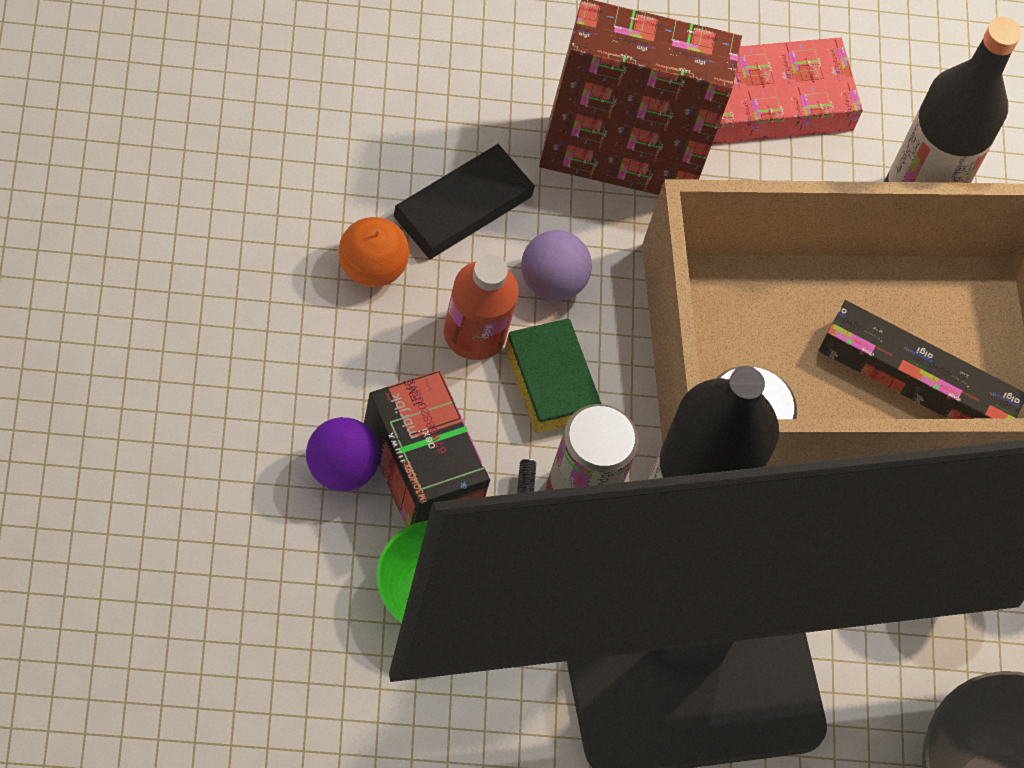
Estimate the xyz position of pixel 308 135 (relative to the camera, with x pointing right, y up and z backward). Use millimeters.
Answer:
(-196, 240, -2623)

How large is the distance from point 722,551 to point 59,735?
601mm

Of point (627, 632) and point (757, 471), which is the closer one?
point (757, 471)

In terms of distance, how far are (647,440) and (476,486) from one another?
203mm

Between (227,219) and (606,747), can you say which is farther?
(227,219)

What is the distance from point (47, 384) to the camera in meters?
2.466

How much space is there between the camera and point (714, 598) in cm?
224.1

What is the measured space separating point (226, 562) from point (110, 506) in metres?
0.116

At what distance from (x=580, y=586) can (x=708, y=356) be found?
46.4 centimetres

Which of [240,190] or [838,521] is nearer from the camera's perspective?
[838,521]

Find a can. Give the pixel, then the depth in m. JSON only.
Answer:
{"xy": [594, 448], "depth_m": 2.372}

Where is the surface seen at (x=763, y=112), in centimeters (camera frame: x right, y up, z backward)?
(24.6, 26.6, -265.9)

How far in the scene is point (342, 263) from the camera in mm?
2526

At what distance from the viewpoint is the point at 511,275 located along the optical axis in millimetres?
2479

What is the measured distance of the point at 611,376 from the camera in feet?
8.355

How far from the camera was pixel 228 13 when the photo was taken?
8.776 feet

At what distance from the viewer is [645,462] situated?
2.510 m

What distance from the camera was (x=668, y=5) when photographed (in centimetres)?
275.0
